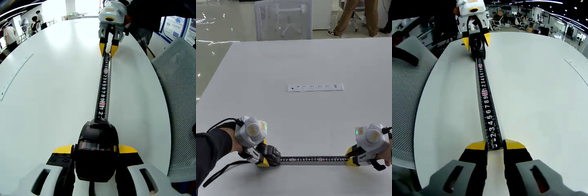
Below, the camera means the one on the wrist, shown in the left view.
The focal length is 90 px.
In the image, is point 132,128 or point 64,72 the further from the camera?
point 64,72

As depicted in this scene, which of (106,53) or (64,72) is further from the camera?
(106,53)

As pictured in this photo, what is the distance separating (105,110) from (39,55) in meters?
0.411

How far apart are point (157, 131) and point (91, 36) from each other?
537 mm

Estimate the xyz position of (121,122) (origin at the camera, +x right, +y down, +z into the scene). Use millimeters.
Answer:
(49, 49, 168)

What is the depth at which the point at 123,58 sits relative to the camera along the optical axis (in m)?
0.289

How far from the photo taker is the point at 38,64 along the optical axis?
0.888 feet

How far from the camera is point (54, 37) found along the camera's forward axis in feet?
1.484

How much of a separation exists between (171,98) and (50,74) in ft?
1.321

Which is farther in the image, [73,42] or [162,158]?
[73,42]

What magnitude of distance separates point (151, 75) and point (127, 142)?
0.235m

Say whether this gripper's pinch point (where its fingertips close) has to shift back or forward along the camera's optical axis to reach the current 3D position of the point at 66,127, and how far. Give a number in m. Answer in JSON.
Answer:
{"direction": "forward", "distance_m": 0.047}

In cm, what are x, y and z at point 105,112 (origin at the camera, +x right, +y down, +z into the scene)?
(1.5, 3.0, 17.3)

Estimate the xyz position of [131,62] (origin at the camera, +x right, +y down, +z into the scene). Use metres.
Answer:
(0.121, -0.130, 0.278)

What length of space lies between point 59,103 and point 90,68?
0.137m

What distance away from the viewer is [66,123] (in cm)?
16.2

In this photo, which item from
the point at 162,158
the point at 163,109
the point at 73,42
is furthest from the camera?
the point at 73,42

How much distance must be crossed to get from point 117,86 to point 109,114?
8.1 centimetres

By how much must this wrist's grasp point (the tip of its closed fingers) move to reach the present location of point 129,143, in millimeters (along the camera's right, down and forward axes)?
(58, 21, 34)

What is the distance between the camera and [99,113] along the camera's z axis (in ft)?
0.563

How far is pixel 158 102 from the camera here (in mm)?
197

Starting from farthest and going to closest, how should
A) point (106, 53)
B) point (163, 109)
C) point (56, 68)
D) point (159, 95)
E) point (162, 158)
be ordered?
point (106, 53) > point (56, 68) > point (159, 95) > point (163, 109) > point (162, 158)

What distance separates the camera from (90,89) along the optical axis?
0.207 metres

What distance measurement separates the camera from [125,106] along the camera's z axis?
18.7 centimetres

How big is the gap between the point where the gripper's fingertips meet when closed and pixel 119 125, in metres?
0.068

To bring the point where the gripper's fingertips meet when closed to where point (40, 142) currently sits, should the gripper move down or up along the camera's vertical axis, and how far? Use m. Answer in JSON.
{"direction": "down", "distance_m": 0.025}

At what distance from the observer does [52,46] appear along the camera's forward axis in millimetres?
354
